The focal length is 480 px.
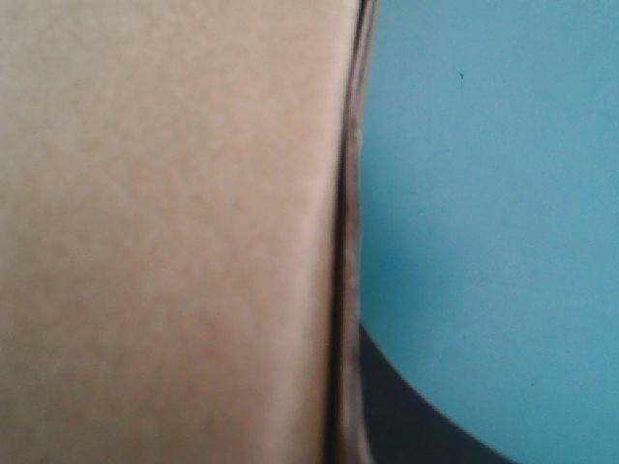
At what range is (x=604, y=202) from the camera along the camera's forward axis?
23.8cm

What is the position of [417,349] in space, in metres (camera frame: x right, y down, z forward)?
(0.056, 0.073, 0.249)

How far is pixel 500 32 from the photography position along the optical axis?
24.7 centimetres

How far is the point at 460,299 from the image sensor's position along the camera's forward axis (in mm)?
246

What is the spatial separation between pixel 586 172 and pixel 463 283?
8.1cm

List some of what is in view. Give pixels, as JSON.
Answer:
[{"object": "board", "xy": [164, 242]}]

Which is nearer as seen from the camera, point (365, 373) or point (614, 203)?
point (365, 373)

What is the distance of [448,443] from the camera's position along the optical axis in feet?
0.211

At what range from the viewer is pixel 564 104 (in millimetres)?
242

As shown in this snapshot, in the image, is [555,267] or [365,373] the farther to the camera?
[555,267]

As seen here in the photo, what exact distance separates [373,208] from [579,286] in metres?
0.108

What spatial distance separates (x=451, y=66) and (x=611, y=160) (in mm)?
92

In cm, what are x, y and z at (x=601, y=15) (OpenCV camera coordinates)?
(14.6, -9.7, 24.0)

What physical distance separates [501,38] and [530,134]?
2.04 inches

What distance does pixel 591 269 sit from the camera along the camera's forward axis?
238 mm

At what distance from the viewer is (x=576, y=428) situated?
237 mm

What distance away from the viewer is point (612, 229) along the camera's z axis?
23.7 cm
